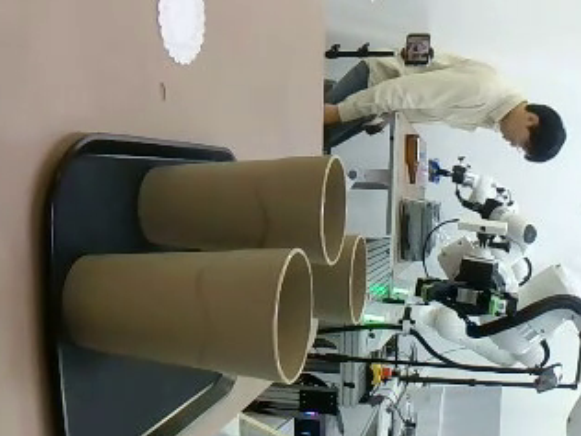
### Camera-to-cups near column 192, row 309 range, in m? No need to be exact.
Roughly 0.4 m

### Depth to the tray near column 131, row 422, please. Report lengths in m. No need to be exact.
Roughly 0.5 m

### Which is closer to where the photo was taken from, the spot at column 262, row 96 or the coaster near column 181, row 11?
The coaster near column 181, row 11

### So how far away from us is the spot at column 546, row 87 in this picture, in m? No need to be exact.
Roughly 3.3 m

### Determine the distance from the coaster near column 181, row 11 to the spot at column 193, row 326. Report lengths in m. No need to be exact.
Roughly 0.3 m

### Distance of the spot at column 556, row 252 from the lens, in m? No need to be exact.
Roughly 3.4 m

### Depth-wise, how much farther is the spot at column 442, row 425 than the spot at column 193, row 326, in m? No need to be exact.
Roughly 2.1 m

